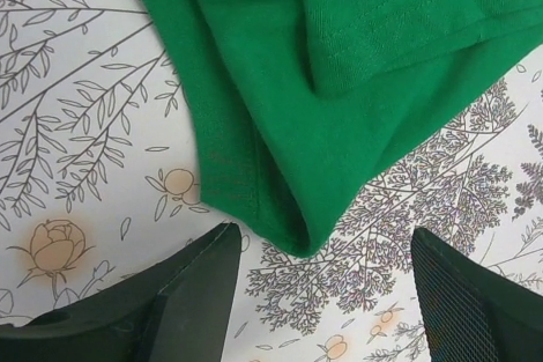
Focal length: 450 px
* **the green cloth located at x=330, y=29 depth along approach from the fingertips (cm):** 4.3
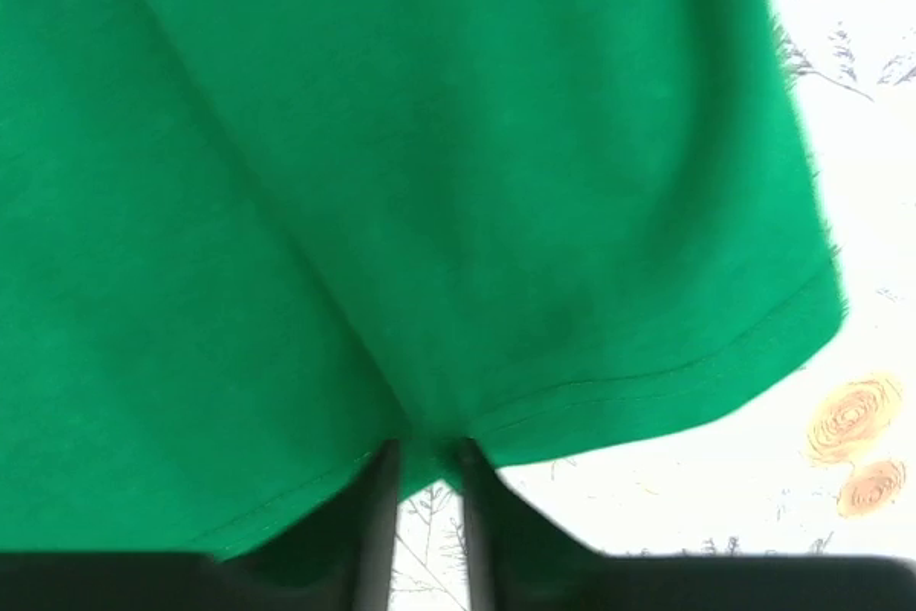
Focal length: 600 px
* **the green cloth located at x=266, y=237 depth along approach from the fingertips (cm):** 1.7
